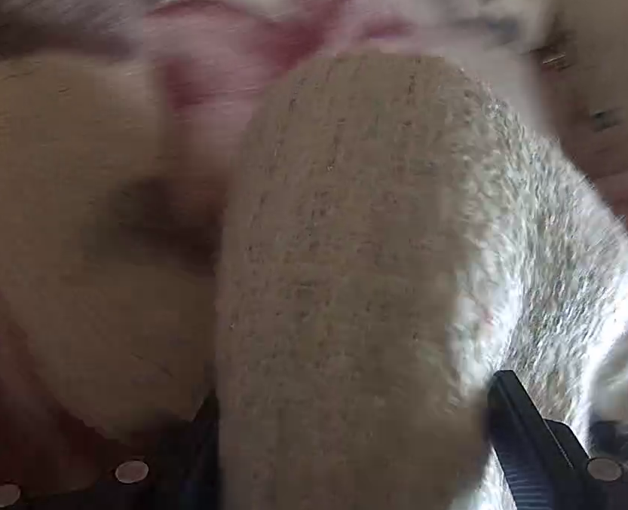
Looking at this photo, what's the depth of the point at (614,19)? 42.1 inches
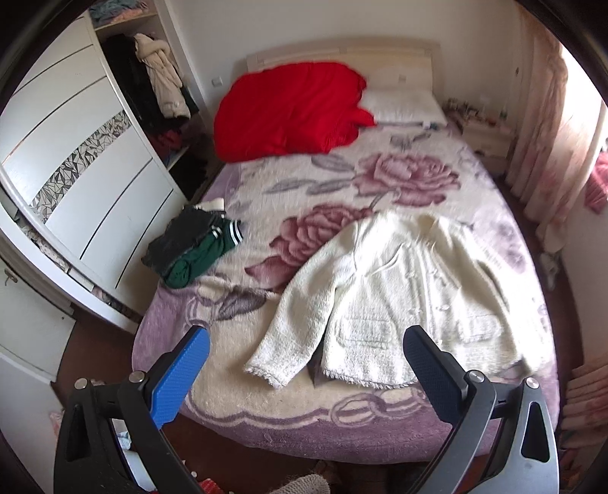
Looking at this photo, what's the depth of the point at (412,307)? 20.5 inches
